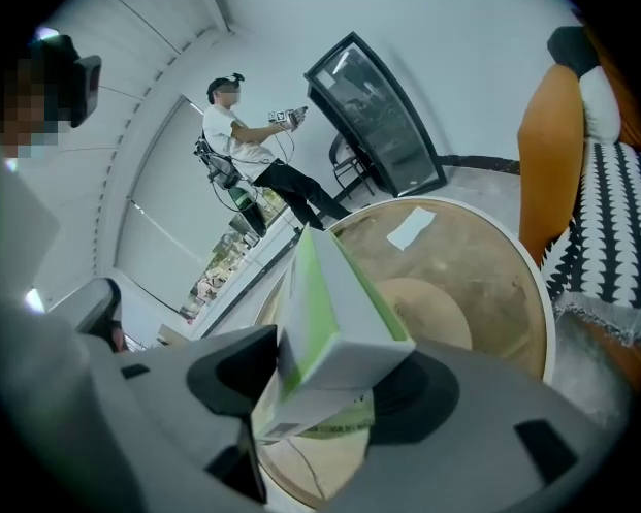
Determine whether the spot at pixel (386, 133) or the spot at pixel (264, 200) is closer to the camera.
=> spot at pixel (386, 133)
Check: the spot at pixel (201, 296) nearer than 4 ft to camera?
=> no
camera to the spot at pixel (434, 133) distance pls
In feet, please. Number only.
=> 2.6
